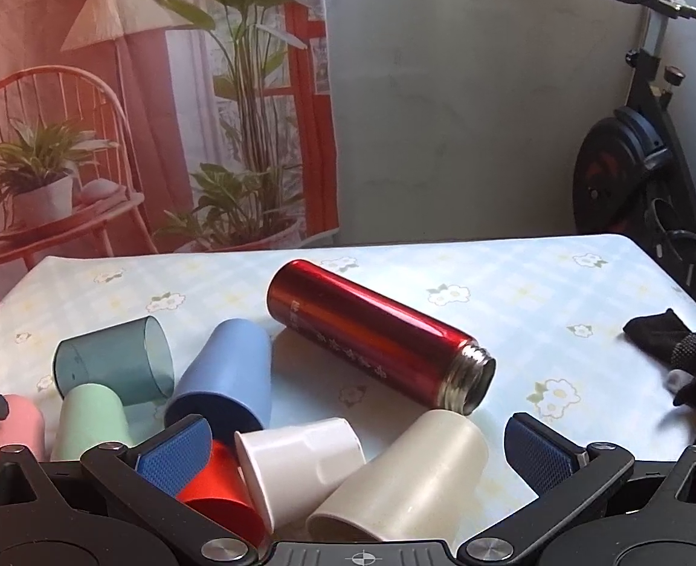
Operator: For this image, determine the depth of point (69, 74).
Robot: The depth of point (69, 74) is 66.5 cm.
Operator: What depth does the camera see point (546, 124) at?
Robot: Point (546, 124) has a depth from the camera of 125.4 cm.
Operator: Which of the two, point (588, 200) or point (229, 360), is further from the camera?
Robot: Of point (588, 200) and point (229, 360), the one sitting further away is point (588, 200).
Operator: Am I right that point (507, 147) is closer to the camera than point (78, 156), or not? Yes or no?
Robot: no
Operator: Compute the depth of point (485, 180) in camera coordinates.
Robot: The distance from the camera to point (485, 180) is 137.1 cm.
